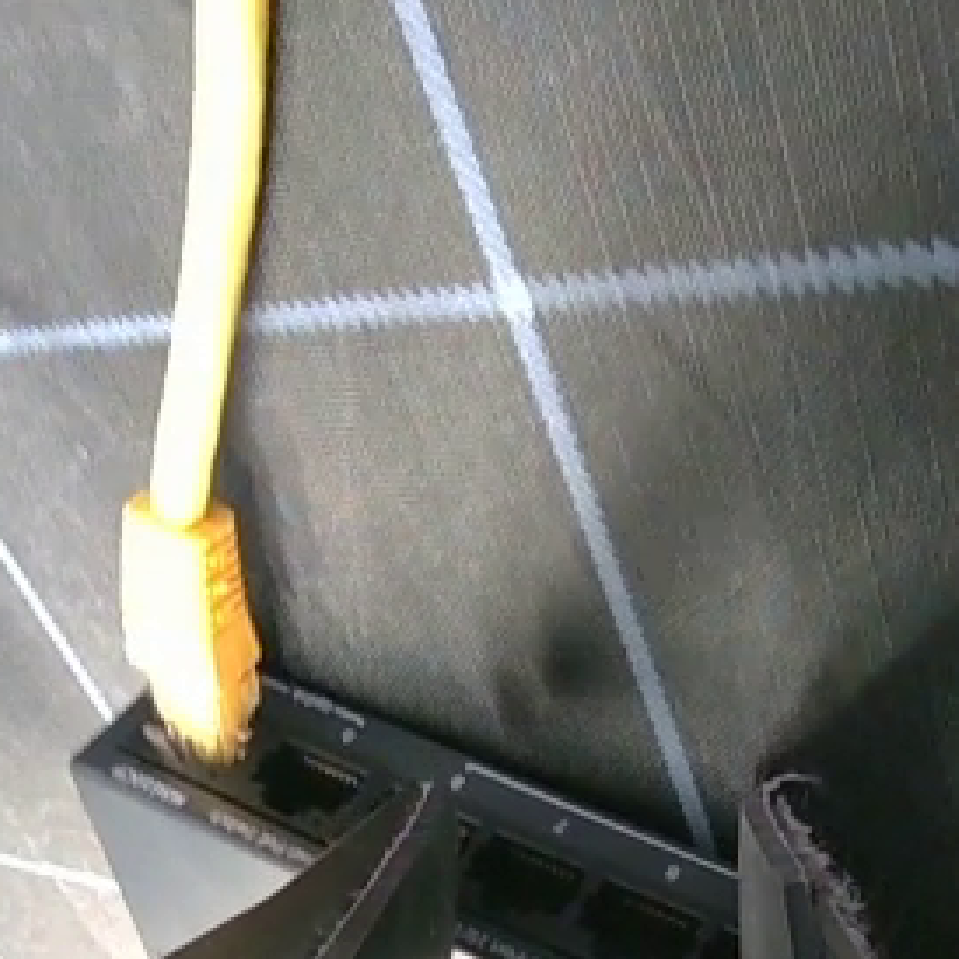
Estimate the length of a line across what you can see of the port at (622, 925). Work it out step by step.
Real size: about 1.2 cm
Edges: (582, 909), (689, 952)
Size in the image = sqrt((689 - 582)^2 + (952 - 909)^2) = 115 px
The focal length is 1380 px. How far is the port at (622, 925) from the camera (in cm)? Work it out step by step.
Distance = focal length * real size / size in the image = 1380 * 1.2 / 115 = 14.4 cm
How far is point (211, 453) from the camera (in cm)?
14.8
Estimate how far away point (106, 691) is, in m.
0.207
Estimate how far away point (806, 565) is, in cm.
12.5
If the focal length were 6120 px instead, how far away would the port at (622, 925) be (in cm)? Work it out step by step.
Distance = focal length * real size / size in the image = 6120 * 1.2 / 115 = 63.9 cm
